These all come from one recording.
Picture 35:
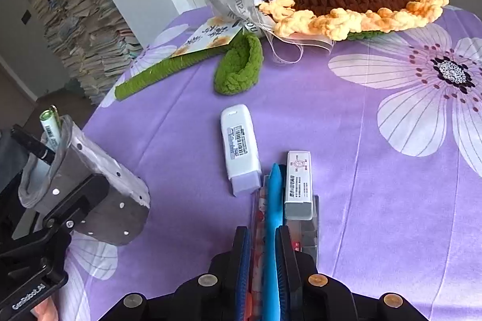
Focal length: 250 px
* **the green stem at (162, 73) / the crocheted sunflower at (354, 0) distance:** 24.0 centimetres.
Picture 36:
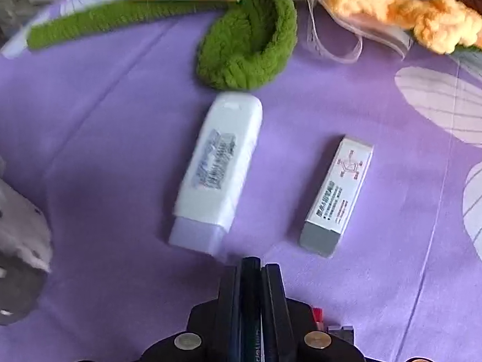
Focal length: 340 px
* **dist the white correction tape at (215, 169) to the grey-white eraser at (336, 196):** 5.2 centimetres.
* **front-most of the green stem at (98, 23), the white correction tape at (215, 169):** The white correction tape.
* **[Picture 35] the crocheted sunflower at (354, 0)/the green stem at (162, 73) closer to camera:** The crocheted sunflower.
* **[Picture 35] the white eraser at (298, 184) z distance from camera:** 14.9 centimetres.
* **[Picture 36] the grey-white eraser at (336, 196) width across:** 1.6 centimetres.
